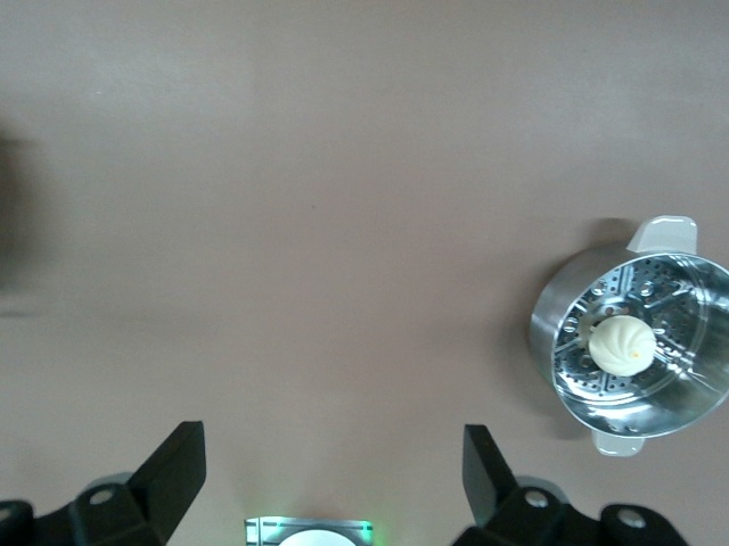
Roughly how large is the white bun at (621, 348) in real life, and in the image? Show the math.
Actual size: about 7.9 cm
Edges: (621, 315), (621, 377)
Size in the image = 377 - 315 = 62 px
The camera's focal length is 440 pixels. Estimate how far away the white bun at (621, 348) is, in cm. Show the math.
Depth = focal length * actual size / size in the image = 440 * 7.9 / 62 = 56.1 cm
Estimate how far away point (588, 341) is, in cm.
59.6
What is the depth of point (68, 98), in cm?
51.1
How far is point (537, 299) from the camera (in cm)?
58.1
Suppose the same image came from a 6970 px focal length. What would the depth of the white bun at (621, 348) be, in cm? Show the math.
Depth = focal length * actual size / size in the image = 6970 * 7.9 / 62 = 888.1 cm
